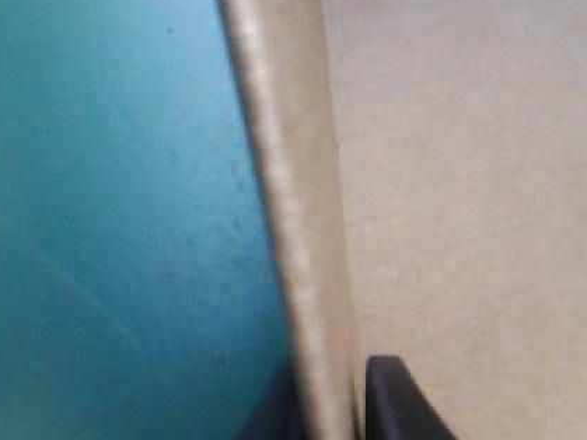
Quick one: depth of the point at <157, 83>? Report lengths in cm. 31.4
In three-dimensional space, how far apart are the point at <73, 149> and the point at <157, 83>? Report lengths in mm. 47
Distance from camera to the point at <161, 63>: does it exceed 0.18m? Yes
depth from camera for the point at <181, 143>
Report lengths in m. 0.311
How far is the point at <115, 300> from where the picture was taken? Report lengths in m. 0.303
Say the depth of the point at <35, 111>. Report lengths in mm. 314
